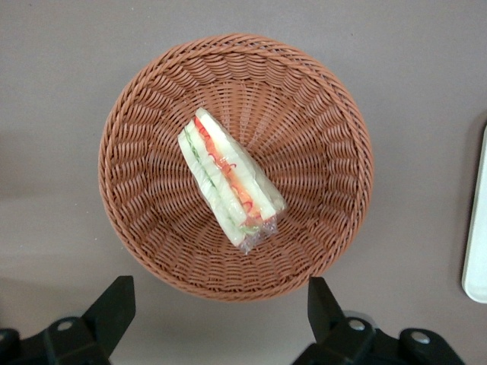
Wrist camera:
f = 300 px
Find the sandwich. Give the pixel, then the depth in m.

x=229, y=179, 0.27 m

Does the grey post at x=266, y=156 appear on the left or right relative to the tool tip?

Not found.

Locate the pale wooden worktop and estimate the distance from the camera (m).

No pale wooden worktop in this image.

TCP to the basket at x=319, y=137, side/vertical/depth components?

0.10 m right, then 0.08 m up, then 0.19 m forward.

